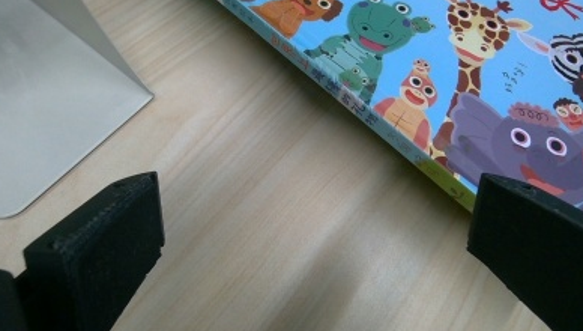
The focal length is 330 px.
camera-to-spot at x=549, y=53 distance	158 millimetres
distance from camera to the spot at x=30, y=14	169 millimetres
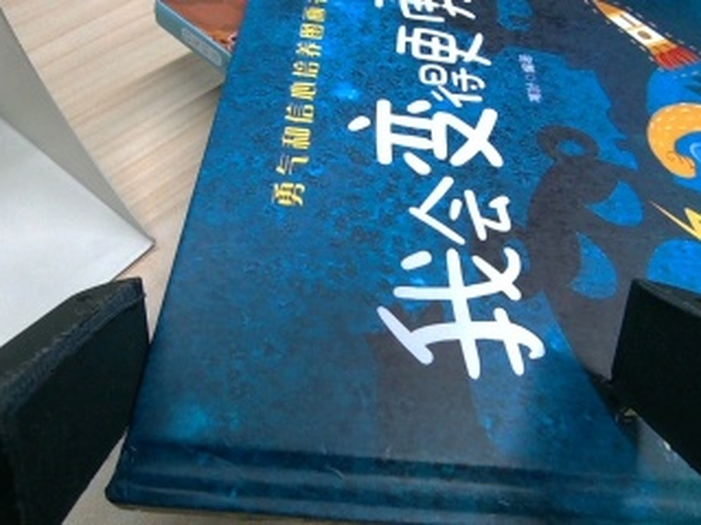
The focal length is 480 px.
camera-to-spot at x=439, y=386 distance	82 millimetres
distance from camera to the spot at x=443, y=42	145 millimetres
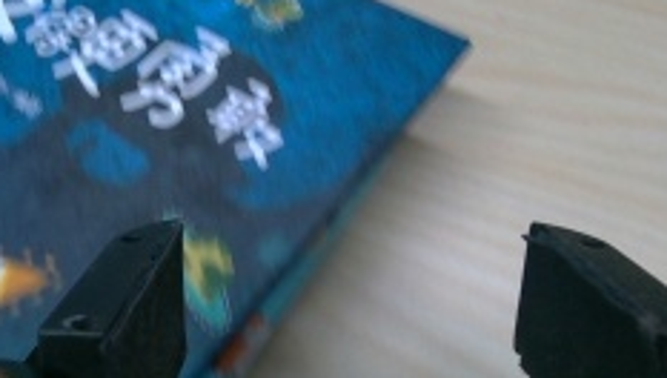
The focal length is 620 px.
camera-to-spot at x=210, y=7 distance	192 millimetres
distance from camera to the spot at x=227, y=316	127 millimetres
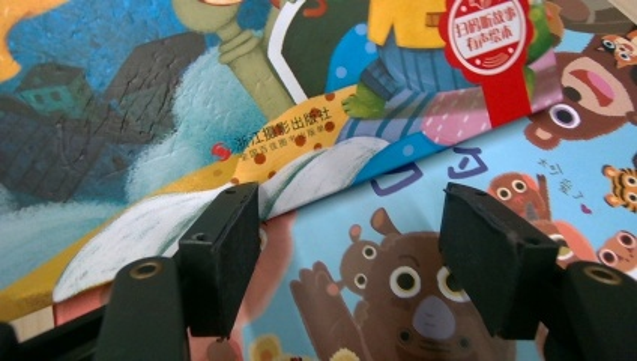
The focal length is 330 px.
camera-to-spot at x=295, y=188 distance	103 millimetres
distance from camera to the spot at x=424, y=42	115 millimetres
